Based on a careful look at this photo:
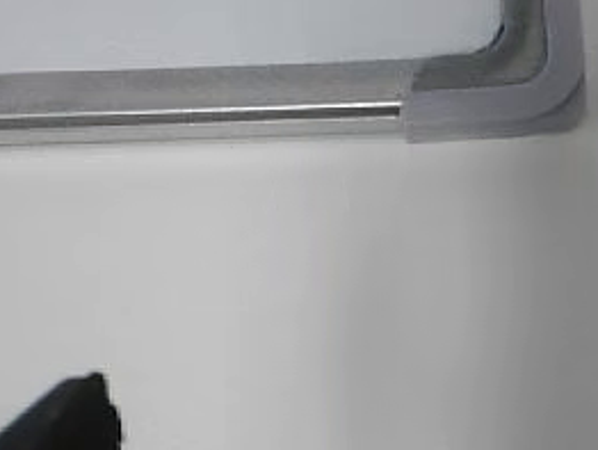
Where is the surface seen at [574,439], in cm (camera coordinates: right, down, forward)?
(6.9, 5.4, 27.7)

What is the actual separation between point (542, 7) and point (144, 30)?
4.20 inches

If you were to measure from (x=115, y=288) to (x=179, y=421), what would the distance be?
3.9 centimetres

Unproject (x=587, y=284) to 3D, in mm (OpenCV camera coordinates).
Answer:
(74, 15, 283)

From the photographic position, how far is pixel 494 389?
0.283 m

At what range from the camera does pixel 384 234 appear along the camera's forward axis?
0.966 feet

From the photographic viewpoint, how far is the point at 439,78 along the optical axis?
285 mm

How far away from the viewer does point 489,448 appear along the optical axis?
0.280m

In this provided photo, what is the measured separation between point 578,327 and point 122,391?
0.120 m

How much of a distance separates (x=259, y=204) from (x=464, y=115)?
0.061m

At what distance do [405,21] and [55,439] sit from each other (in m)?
0.209

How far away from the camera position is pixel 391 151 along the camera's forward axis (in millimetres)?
298

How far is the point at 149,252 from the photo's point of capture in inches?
12.00

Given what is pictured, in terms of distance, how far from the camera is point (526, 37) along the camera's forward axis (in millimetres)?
283

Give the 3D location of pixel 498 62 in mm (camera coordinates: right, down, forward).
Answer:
(51, -42, 283)

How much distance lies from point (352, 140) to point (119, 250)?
6.9 cm

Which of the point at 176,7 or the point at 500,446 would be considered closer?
the point at 500,446

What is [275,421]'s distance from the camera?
29.1 centimetres

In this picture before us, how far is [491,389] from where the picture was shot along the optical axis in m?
0.283
